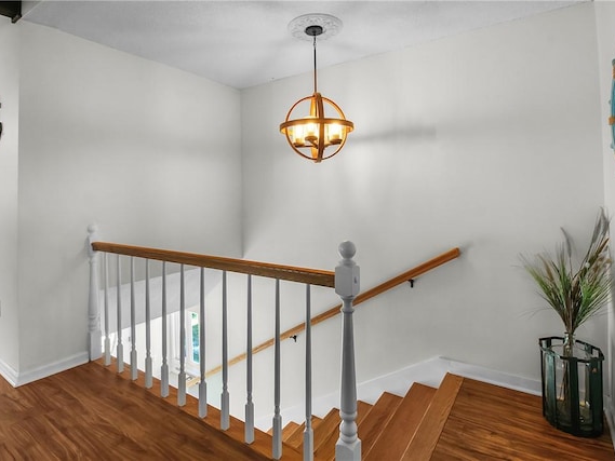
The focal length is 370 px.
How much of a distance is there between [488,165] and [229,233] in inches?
97.1

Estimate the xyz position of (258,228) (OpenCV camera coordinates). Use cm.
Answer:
(-51, -2, 381)

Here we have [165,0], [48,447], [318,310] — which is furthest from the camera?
[318,310]

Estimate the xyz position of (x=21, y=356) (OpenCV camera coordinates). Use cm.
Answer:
(-188, 83, 236)

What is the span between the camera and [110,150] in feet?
9.10

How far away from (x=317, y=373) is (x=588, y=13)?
3.26 m

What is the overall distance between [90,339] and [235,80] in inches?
102

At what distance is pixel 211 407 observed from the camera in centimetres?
210

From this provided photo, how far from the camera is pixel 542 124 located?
93.1 inches

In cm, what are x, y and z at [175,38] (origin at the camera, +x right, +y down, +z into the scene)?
(-96, -140, 264)

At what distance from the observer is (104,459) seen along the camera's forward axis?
5.51 ft

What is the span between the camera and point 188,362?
5.01 m

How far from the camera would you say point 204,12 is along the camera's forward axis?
2.28m

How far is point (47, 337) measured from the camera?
2.47 m

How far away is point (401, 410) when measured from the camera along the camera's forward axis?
2478 mm

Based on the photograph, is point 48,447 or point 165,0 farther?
point 165,0

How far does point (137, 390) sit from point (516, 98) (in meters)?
3.08

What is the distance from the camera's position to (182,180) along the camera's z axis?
10.9 ft

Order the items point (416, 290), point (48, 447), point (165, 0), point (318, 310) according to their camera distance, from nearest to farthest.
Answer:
1. point (48, 447)
2. point (165, 0)
3. point (416, 290)
4. point (318, 310)

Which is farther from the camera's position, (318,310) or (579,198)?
(318,310)

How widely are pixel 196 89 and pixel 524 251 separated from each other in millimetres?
3035

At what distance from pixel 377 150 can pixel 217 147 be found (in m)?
1.62
